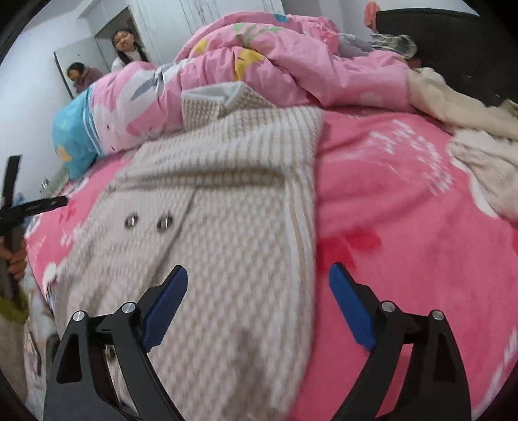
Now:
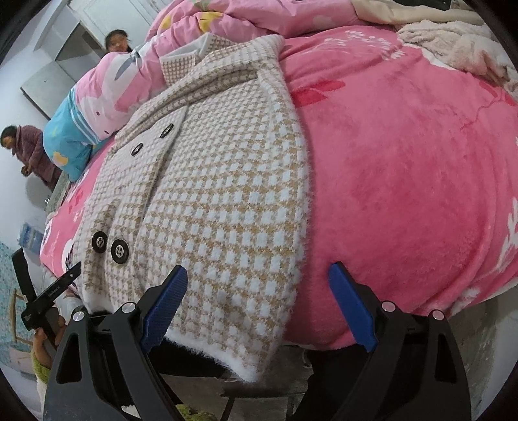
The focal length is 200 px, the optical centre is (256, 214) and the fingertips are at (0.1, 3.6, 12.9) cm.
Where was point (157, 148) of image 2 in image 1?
[151, 244]
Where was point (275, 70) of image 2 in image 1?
[307, 192]
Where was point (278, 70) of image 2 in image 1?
[310, 191]
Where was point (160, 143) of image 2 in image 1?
[155, 239]
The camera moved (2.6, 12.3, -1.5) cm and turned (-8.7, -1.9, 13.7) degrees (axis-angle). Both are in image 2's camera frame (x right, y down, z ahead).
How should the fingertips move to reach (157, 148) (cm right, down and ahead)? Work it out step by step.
Match in image 1: (151, 244)
Lens distortion: too large to triangulate
Depth ≈ 23.4 cm
Right of the camera ≈ -13.3 cm
Down from the camera ≈ -8.8 cm
From the fingertips = (right, down, depth) - fingertips = (-13.3, -8.8, 23.4) - (0.1, 3.6, 12.9) = (-13.4, -12.4, 10.5) cm
Between the fingers? no
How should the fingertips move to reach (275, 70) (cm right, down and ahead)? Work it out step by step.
Match in image 1: (307, 192)
Lens distortion: too large to triangulate
Depth ≈ 21.3 cm
Right of the camera ≈ 2.6 cm
Down from the camera ≈ -19.0 cm
From the fingertips = (right, down, depth) - fingertips = (2.6, -19.0, 21.3) - (0.1, 3.6, 12.9) = (2.5, -22.6, 8.4) cm
Between the fingers? no
